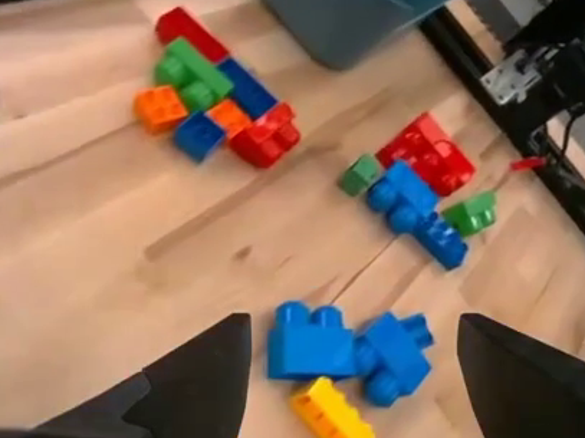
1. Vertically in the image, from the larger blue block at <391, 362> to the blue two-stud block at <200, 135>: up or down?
Up
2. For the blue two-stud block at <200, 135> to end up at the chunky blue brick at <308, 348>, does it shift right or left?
Right
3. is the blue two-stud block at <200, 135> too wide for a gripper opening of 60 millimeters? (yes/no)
No
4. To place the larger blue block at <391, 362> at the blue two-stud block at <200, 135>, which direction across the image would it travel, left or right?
Left
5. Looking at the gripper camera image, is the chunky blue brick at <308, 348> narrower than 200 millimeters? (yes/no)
Yes
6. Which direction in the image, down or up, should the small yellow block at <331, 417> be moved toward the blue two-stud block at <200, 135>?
Up
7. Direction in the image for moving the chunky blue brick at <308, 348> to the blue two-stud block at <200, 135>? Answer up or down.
Up
